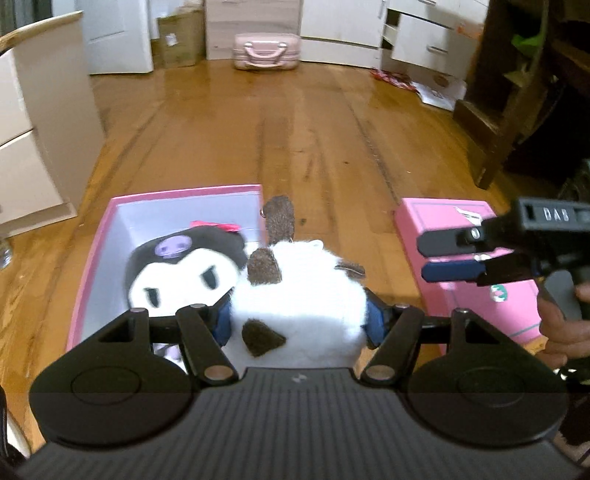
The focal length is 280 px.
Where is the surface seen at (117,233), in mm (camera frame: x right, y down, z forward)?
(-241, 6, 311)

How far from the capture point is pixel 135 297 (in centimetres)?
22.7

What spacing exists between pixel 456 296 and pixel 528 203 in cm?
23.2

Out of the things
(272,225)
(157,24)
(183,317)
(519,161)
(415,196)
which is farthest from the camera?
(157,24)

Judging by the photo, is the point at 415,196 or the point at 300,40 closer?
the point at 415,196

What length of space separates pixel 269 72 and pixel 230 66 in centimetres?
21.0

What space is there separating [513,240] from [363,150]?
53.0cm

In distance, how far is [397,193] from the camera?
1.704 ft

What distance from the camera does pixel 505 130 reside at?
45.2cm

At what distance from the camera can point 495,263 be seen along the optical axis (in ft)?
0.66

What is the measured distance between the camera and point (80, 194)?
1.428 ft

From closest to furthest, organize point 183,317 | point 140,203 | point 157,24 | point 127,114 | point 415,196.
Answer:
point 183,317, point 140,203, point 415,196, point 127,114, point 157,24

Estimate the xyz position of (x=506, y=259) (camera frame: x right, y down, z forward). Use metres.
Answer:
(0.183, 0.027, 0.190)

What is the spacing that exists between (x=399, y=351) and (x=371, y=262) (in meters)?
0.34

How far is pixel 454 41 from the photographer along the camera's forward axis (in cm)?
80.5

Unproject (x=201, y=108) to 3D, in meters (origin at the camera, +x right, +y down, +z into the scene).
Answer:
(-0.285, -0.356, 0.723)

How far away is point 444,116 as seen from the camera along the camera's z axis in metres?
0.87

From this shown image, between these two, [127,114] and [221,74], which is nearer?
[127,114]

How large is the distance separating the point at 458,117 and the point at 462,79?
39.4 centimetres

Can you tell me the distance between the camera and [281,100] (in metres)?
0.79

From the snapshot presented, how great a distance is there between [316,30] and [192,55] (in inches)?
22.76

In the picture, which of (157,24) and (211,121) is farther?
(157,24)

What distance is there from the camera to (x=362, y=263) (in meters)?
0.40
